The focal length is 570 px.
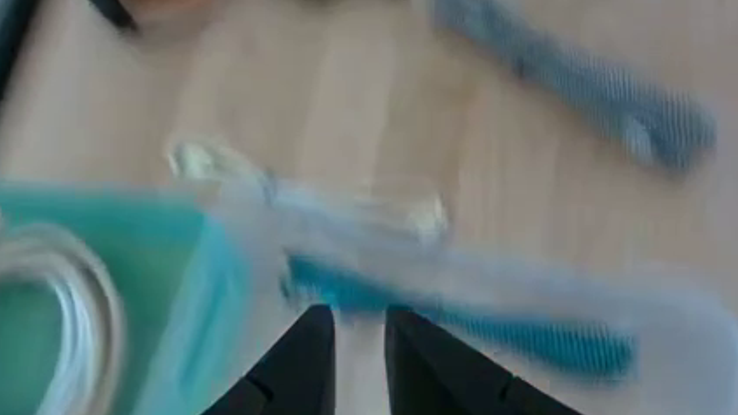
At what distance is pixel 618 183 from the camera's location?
289 mm

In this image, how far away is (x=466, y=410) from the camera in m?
0.066

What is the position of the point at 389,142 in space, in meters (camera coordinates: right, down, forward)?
(0.010, -0.037, 0.323)

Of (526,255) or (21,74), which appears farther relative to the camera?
(21,74)

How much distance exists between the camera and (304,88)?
1.139 feet

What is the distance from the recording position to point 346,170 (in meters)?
0.322

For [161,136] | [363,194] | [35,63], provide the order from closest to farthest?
[363,194] → [161,136] → [35,63]

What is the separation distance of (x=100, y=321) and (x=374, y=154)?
180 mm

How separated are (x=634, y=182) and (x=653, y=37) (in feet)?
0.266

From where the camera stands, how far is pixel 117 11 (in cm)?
37.8

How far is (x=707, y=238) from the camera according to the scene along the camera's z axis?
0.894ft

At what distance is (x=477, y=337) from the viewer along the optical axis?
27.4 centimetres

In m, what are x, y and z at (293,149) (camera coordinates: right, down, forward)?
(-0.046, -0.035, 0.334)

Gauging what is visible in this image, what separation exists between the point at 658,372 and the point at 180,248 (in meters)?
0.251

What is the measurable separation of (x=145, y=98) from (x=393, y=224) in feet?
0.645

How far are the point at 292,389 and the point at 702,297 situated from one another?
0.820 ft

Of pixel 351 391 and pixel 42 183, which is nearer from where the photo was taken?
pixel 351 391

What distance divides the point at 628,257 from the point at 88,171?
0.325 m

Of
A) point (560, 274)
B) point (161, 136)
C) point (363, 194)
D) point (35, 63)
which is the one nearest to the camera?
point (560, 274)

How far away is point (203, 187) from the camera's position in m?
0.338

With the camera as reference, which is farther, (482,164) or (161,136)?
(161,136)

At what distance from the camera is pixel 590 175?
0.293 meters

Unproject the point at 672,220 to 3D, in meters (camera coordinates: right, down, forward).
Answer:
(0.139, 0.006, 0.278)
